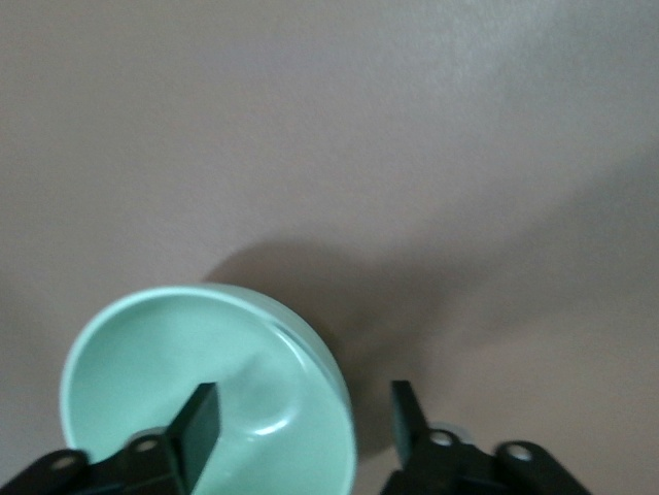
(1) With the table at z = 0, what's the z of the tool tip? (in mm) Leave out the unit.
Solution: 48
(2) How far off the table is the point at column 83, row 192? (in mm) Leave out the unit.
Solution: 0
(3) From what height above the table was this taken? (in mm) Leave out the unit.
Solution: 194
